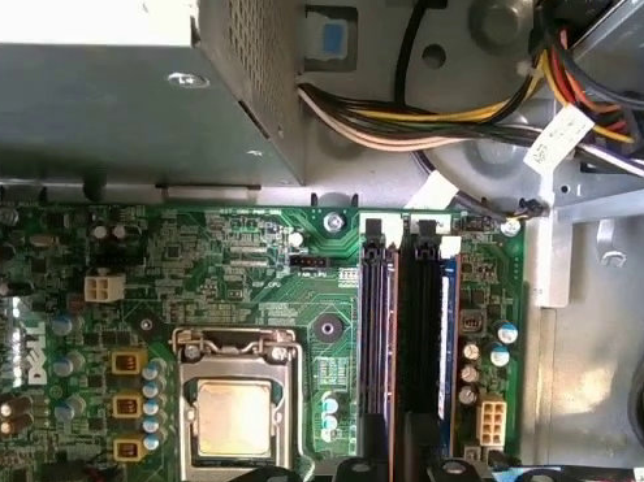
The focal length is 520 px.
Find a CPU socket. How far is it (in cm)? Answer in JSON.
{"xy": [240, 372], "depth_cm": 21.0}
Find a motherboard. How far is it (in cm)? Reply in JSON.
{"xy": [167, 350], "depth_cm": 21.2}
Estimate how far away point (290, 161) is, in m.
0.17
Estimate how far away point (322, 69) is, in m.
0.21
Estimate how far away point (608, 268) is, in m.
0.23
